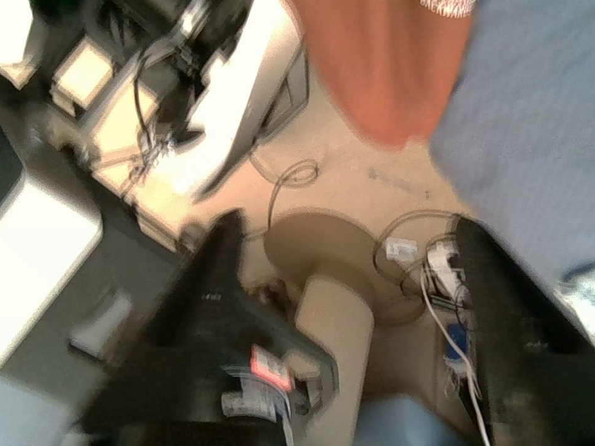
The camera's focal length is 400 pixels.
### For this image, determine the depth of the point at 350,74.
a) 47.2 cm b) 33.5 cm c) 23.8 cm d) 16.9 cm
c

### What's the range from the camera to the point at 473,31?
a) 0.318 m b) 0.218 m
b

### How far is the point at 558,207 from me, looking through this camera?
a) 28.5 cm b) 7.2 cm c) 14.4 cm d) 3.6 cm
a

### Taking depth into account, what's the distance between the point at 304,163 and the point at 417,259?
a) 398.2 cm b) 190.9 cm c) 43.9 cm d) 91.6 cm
c

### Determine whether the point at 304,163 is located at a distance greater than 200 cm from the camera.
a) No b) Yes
a

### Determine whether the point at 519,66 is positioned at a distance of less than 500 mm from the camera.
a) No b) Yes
b

